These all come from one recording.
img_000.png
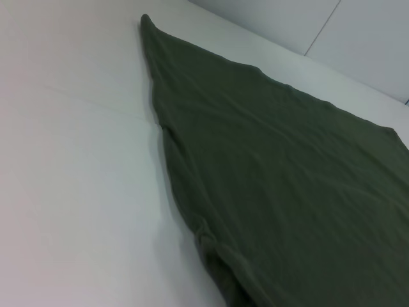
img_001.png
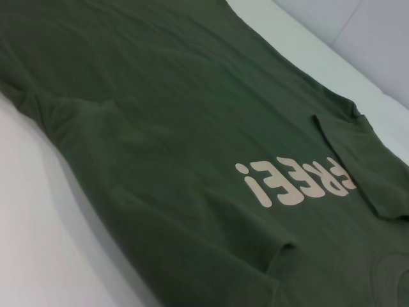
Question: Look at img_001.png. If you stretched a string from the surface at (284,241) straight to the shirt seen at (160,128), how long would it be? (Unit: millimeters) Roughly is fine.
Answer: 141 millimetres

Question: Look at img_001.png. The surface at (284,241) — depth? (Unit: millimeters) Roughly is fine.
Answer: 255 millimetres

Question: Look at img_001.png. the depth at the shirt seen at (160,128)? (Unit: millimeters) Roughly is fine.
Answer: 331 millimetres

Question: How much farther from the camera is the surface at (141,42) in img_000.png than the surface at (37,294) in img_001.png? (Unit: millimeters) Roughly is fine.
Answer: 324 millimetres

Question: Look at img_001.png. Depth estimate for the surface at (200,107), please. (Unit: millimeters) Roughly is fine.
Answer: 396 millimetres

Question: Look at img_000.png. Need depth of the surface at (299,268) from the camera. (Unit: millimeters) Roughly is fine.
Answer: 276 millimetres

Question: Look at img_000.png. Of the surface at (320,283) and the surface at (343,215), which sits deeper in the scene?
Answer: the surface at (343,215)

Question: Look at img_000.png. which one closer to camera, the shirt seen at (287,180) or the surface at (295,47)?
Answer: the shirt seen at (287,180)

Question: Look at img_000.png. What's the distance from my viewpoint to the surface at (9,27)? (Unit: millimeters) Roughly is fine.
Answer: 368 millimetres

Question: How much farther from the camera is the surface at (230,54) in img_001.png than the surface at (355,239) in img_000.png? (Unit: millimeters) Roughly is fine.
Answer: 222 millimetres

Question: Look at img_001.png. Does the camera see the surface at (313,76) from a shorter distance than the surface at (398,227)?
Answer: no

